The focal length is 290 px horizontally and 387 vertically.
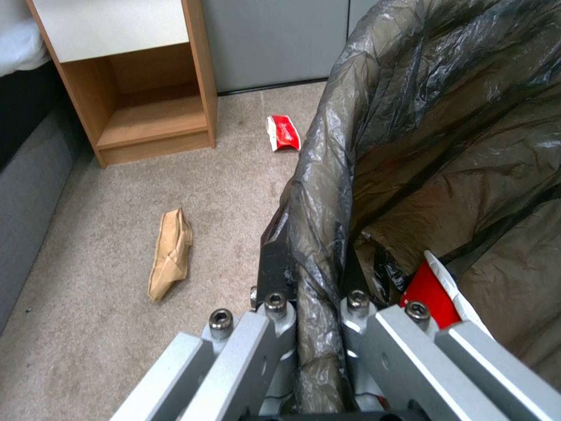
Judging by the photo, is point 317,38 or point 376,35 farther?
point 317,38

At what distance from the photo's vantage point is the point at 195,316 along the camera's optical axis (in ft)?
2.05

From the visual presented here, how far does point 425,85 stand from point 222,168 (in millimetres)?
810

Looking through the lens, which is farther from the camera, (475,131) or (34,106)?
(34,106)

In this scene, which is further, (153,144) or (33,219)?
(153,144)

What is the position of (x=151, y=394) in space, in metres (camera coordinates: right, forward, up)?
(-0.032, 0.071, -0.034)

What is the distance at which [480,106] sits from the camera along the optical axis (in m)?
0.18

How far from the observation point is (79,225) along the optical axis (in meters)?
0.80

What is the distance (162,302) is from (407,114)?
0.63 meters

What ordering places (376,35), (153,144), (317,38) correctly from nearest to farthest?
1. (376,35)
2. (153,144)
3. (317,38)

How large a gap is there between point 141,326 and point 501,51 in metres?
0.67

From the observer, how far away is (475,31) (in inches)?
5.53

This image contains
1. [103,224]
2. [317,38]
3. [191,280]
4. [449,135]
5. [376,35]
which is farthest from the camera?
[317,38]

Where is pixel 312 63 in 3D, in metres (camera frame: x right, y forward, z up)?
(0.135, 1.174, 0.467)

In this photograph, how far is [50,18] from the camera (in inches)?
28.72

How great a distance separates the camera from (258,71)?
1.17 meters

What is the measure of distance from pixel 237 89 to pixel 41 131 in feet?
2.22

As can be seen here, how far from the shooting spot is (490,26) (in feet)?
0.47

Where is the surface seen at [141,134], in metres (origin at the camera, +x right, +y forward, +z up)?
(-0.459, 0.942, 0.200)

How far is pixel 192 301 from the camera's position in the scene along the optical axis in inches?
25.42

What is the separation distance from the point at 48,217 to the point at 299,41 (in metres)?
0.95

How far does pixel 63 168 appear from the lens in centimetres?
89.3

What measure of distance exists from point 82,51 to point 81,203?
1.072ft
